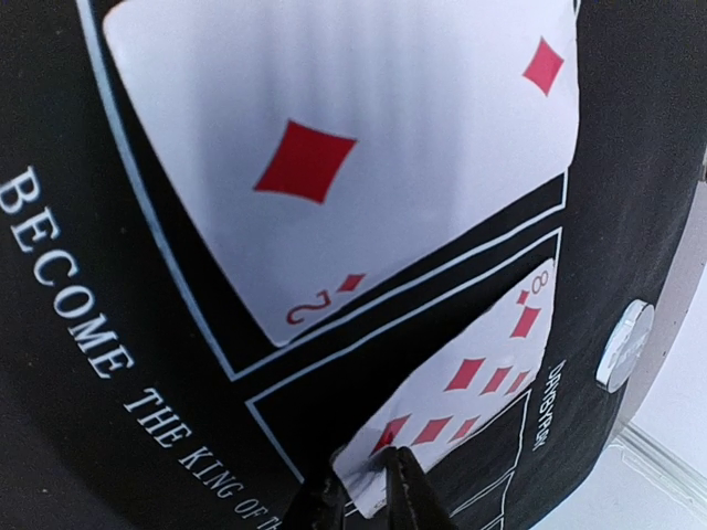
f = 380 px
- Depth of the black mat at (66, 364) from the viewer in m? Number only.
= 0.046
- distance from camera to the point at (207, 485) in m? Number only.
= 0.072
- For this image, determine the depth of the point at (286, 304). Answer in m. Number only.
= 0.061
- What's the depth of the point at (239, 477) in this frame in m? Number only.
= 0.076
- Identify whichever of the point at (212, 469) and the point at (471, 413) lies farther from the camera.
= point at (471, 413)
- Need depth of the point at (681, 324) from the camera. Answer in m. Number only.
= 0.405
